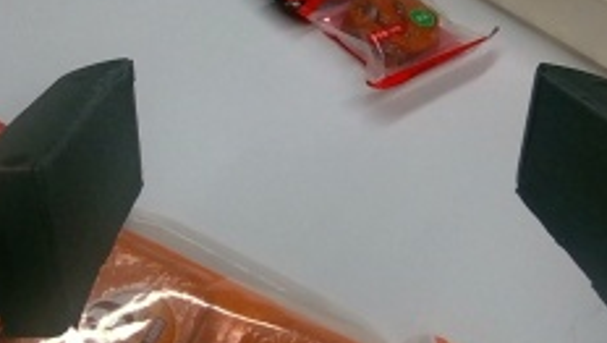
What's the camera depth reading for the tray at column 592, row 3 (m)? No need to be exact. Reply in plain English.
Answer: Its depth is about 0.35 m.
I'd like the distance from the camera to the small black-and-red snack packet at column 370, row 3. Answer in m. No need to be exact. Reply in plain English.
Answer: I'd say 0.36 m.
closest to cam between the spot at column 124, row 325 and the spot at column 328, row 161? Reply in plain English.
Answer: The closer one is the spot at column 124, row 325.
